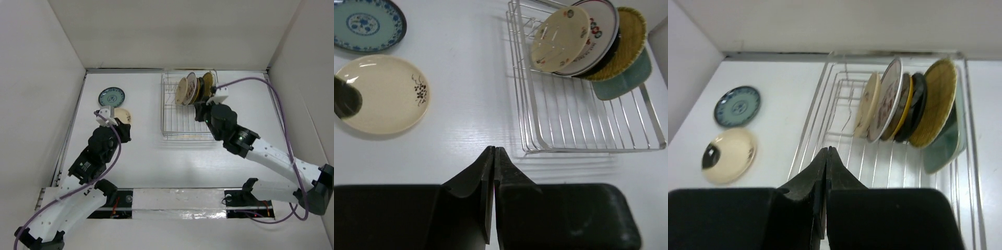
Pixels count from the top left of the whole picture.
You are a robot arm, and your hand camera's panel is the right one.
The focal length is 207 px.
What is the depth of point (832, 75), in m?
0.621
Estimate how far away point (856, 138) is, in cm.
50.1
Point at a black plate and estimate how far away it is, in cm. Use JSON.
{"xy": [920, 104], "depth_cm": 35.9}
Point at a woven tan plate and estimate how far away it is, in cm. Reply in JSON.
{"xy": [938, 99], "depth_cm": 35.1}
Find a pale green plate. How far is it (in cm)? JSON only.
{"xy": [947, 146], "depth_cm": 32.1}
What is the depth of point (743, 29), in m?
0.670
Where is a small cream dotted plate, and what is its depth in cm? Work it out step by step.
Position in the image: (867, 107)
Edges: (858, 137), (877, 72)
Size in the image = √((877 − 858)² + (137 − 72)²) = 68 px
Real size ≈ 13.5 cm
Depth = focal length × real size / size in the image = 207 × 13.5 / 68 = 41.1 cm
